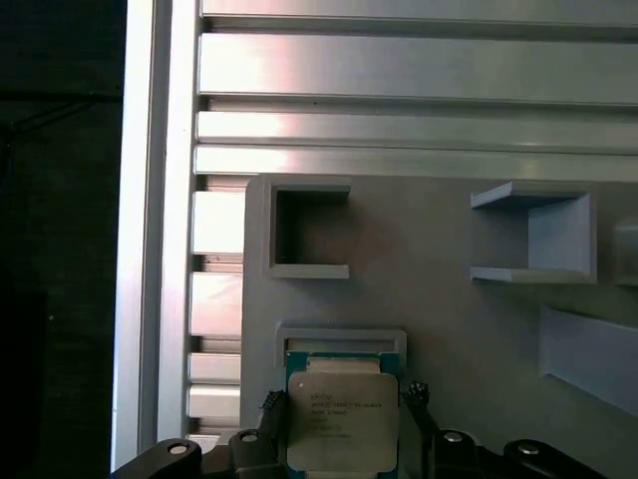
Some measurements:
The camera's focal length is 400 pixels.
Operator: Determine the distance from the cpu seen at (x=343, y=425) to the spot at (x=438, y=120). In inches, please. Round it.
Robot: Around 6in
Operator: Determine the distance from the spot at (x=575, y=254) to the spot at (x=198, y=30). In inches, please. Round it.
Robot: Around 8in
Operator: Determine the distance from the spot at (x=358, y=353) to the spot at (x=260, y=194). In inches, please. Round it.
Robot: Around 3in
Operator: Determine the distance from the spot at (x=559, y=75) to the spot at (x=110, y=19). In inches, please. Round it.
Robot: Around 48in
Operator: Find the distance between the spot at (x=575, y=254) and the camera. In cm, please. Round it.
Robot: Around 15cm
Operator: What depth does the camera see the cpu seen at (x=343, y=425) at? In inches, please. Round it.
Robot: Around 6in
